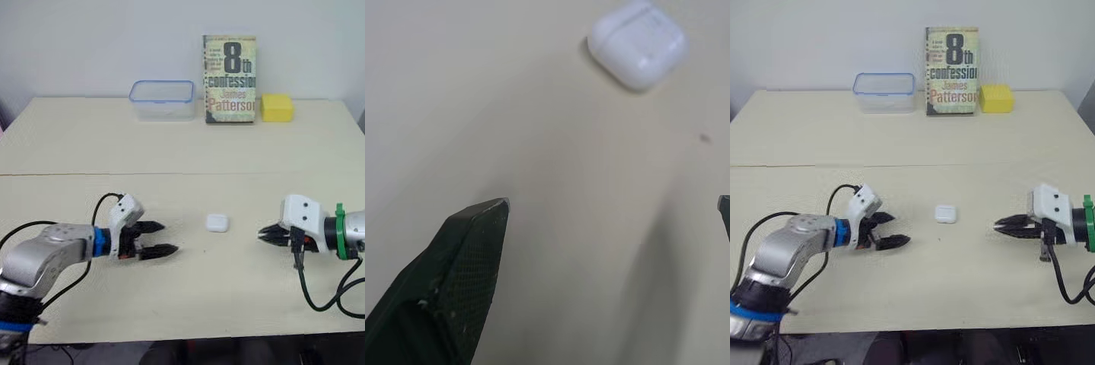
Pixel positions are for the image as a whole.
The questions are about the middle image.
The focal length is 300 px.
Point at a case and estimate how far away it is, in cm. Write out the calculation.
Pixel: (637, 43)
Edges: (607, 14), (667, 72)
Apparent span = sqrt((667 - 607)^2 + (72 - 14)^2) = 83 px
Physical span ≈ 4.5 cm
Depth = focal length * physical span / apparent span = 300 * 4.5 / 83 = 16.3 cm
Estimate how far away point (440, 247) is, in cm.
6.5
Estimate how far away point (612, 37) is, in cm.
15.4
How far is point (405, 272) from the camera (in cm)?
6.0
